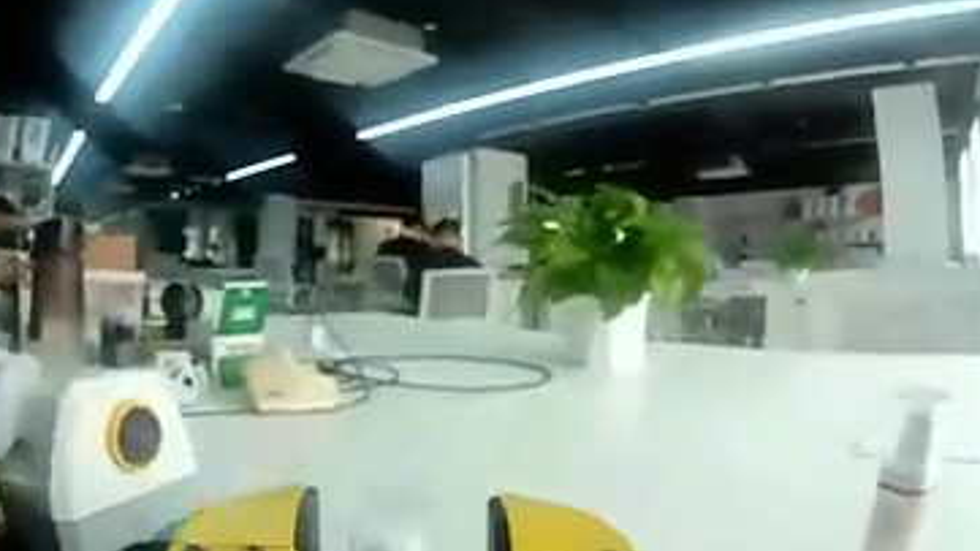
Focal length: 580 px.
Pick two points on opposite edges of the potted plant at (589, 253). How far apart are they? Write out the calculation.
Real size ≈ 25.0 cm
Opposite edges: (529, 204), (647, 300)
Apparent size = √((647 − 529)² + (300 − 204)²) = 152 px
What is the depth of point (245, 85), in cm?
457.5
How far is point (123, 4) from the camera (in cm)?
322.8
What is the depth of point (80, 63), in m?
3.90
